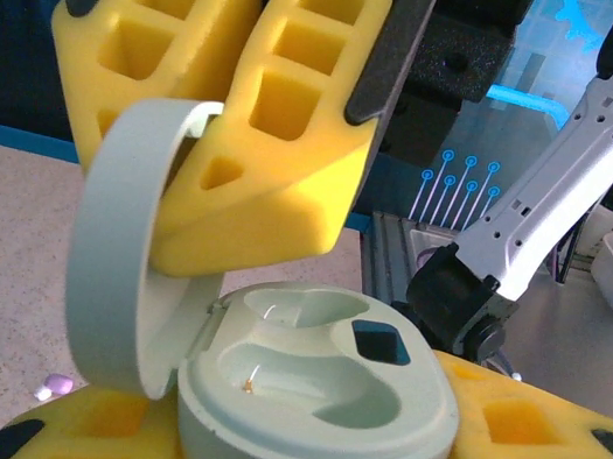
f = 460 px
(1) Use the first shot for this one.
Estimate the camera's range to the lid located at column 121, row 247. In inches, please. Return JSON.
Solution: {"result_in": 1.9}
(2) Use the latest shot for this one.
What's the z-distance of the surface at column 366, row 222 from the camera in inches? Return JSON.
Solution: {"result_in": 29.2}
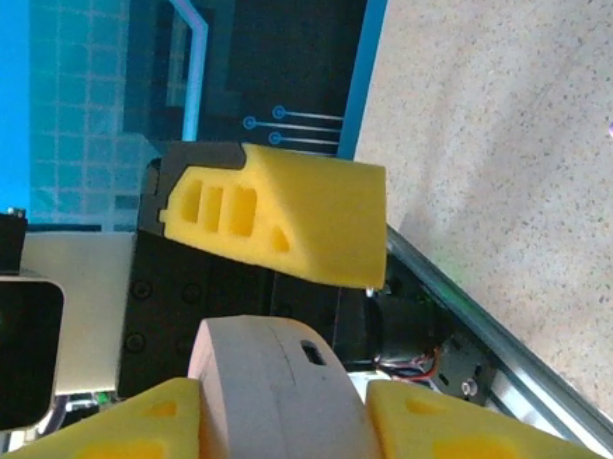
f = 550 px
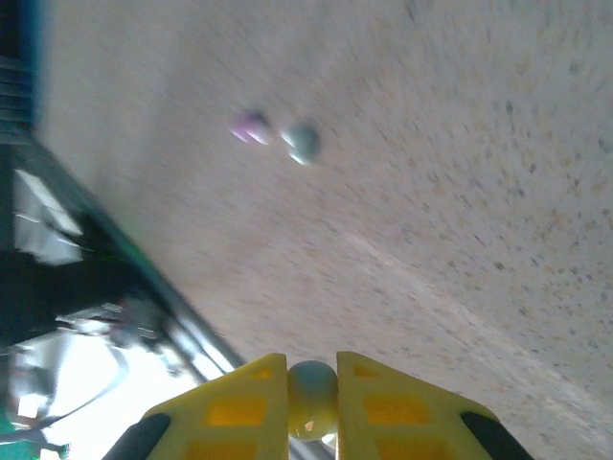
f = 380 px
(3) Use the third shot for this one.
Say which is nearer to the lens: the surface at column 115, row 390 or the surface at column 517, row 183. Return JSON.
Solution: {"result": "surface at column 517, row 183"}
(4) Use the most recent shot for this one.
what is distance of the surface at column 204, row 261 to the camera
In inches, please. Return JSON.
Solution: {"result_in": 13.0}
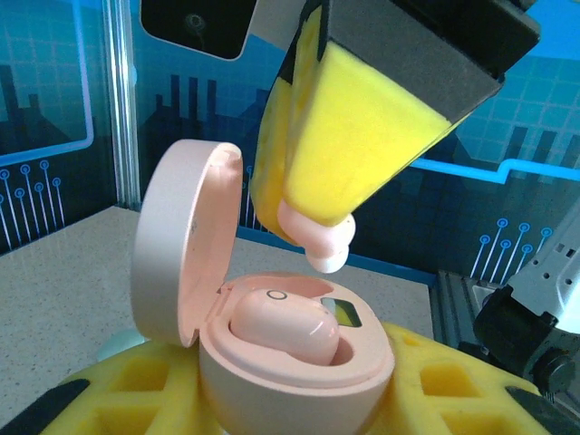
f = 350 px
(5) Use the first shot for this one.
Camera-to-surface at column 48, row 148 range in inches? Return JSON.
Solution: {"result_in": 27.6}
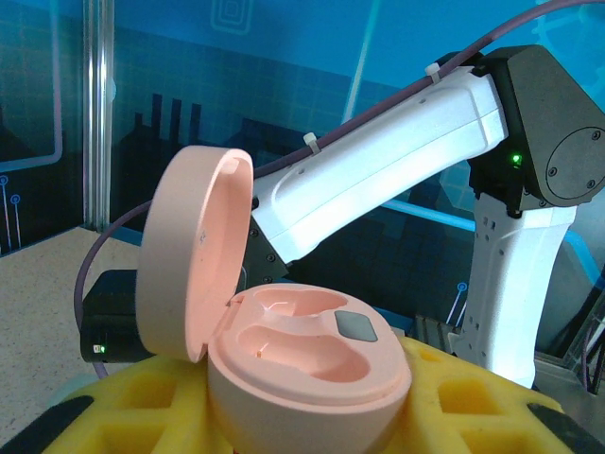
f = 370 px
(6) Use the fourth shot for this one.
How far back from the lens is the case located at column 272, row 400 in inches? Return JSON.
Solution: {"result_in": 2.1}
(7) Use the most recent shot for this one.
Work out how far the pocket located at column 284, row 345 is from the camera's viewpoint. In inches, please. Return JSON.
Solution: {"result_in": 2.9}
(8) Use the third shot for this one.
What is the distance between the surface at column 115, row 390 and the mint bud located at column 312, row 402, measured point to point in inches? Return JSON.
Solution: {"result_in": 20.9}
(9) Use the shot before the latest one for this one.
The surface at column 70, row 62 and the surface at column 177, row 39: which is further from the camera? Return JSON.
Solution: {"result": "surface at column 70, row 62"}
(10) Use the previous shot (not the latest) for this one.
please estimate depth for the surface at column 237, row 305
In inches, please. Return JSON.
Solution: {"result_in": 2.7}
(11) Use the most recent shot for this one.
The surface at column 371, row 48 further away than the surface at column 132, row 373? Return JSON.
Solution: {"result": true}
